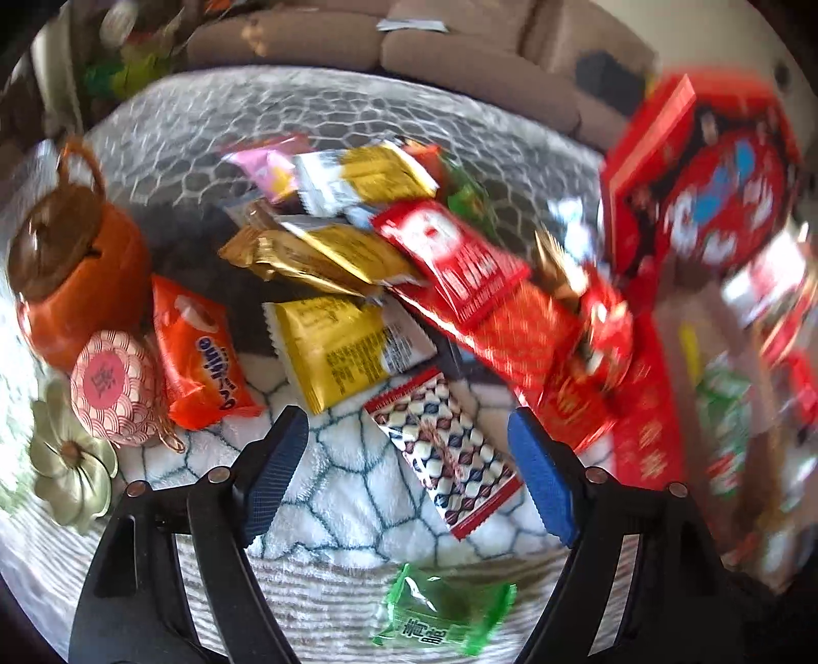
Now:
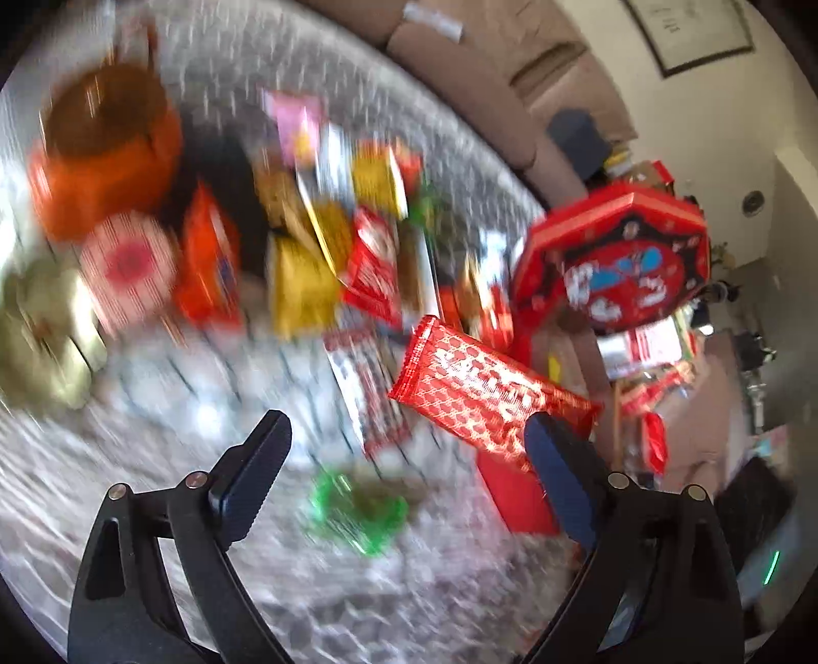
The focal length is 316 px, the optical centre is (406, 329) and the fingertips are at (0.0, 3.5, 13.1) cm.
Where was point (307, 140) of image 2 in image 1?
[282, 175]
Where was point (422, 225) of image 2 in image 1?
[470, 215]
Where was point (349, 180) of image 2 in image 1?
[350, 191]
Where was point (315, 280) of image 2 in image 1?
[335, 328]
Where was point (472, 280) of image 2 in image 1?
[551, 261]
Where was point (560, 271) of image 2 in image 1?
[654, 216]
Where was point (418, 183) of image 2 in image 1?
[440, 169]
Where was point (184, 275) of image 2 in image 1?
[165, 377]
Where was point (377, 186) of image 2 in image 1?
[387, 183]
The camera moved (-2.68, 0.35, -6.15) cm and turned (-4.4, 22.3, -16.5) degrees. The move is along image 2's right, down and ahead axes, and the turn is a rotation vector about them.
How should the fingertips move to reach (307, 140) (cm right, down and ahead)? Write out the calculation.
Same point in image 1: (282, 175)
Lens distortion: noticeable, but triangulation still works here
Without the rotation = (282, 175) rotated by (4.4, -22.3, 16.5) degrees = (171, 40)
Parallax in x = 171 − 307 = -136 px
Pixels from centre = 171 − 406 = -235 px
Depth = (focal length × move right − pixels from centre × move ahead) / parallax = (316 × (-2.68) − (-235) × (-6.15)) / (-136) = (-846.88 − 1445.25) / (-136) = -2292.13 / (-136) = 16.9 cm
Right of the camera ≈ -6.4 cm
Down from the camera ≈ -12.1 cm
From the fingertips = (right, down, depth) − fingertips = (-6.4, -12.1, 16.9) − (0.0, 3.5, 13.1) = (-6.4, -15.6, 3.8) cm
Between the fingers? no
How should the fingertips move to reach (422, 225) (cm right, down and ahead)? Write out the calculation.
Same point in image 1: (470, 215)
Lens distortion: small
Without the rotation = (470, 215) rotated by (4.4, -22.3, 16.5) degrees = (381, 195)
Parallax in x = 381 − 422 = -41 px
Pixels from centre = 381 − 406 = -25 px
Depth = (focal length × move right − pixels from centre × move ahead) / parallax = (316 × (-2.68) − (-25) × (-6.15)) / (-41) = (-846.88 − 153.75) / (-41) = -1000.63 / (-41) = 24.4 cm
Right of the camera ≈ 1.3 cm
Down from the camera ≈ -8.3 cm
From the fingertips = (right, down, depth) − fingertips = (1.3, -8.3, 24.4) − (0.0, 3.5, 13.1) = (1.3, -11.8, 11.3) cm
Between the fingers? no
